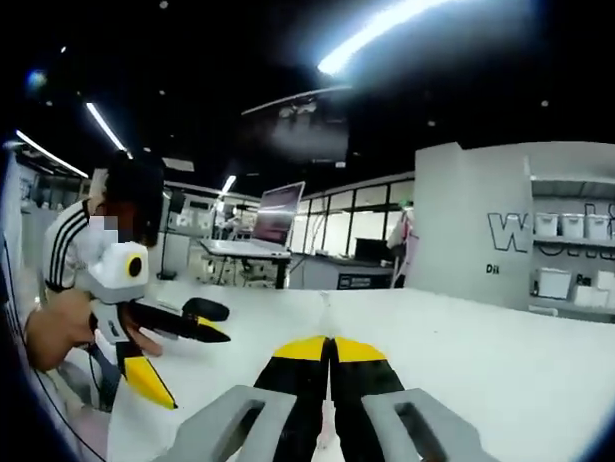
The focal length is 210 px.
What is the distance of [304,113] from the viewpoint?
732 mm

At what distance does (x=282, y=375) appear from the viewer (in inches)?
2.53

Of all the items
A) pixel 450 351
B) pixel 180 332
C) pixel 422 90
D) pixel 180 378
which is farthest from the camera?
pixel 422 90

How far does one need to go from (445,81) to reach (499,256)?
6.960ft

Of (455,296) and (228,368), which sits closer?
(228,368)

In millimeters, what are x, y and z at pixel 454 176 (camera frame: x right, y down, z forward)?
(2010, -784, 2337)

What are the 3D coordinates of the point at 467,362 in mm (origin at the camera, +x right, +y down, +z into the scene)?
(284, 236, 241)

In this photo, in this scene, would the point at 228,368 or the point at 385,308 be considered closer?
the point at 228,368

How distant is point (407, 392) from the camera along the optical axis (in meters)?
0.050

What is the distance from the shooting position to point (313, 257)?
287.5 centimetres

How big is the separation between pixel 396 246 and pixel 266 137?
2.336 metres

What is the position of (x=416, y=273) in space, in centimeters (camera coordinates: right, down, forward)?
(149.2, 57.9, 258.6)

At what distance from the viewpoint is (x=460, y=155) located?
2276 mm

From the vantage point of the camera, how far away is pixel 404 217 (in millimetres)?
2648

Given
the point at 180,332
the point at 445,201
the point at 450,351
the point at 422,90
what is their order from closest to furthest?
the point at 180,332 → the point at 450,351 → the point at 422,90 → the point at 445,201

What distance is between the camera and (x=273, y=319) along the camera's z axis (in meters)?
0.439

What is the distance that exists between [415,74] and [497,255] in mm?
2288

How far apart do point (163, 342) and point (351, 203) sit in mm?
4810

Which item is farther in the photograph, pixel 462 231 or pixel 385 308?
pixel 462 231

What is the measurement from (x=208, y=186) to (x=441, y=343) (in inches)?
259.95

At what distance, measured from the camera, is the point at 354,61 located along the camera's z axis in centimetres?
163.3

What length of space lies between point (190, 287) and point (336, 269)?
6.398ft

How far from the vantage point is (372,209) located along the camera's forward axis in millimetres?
4288
